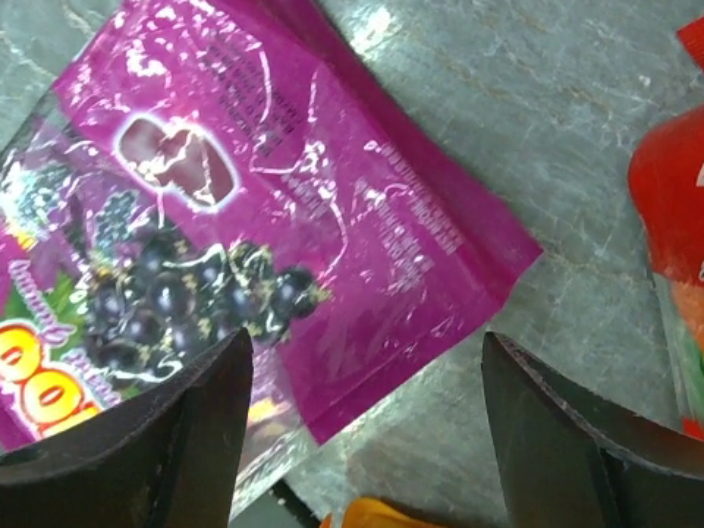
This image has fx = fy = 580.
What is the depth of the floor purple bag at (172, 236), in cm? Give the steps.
Actual size ≈ 12.9 cm
Opposite edges: (45, 96), (344, 425)
Size in pixels = √((344 - 45)² + (425 - 96)²) = 445 px
Depth = focal length · actual size / size in pixels = 580 · 12.9 / 445 = 16.8 cm
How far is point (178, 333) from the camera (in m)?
0.175
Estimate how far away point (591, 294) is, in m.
0.199
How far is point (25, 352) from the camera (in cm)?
18.3
